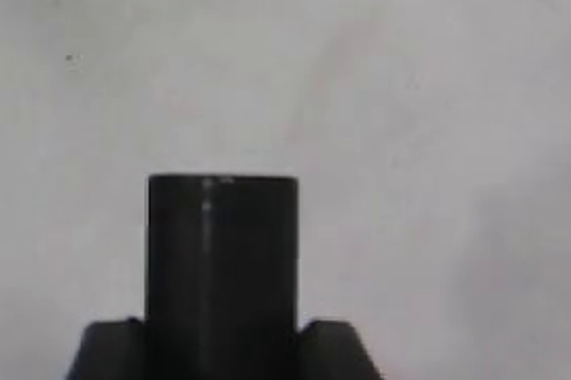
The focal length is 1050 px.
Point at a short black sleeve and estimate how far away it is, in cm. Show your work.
Position in the image: (221, 251)
Opposite edges: (145, 334), (296, 334)
Size in the image = 296 - 145 = 151 px
Real size ≈ 1.6 cm
Distance = focal length · real size / size in the image = 1050 · 1.6 / 151 = 11.1 cm
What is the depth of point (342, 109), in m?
0.333
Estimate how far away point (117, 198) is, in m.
0.324
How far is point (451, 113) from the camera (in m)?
0.336
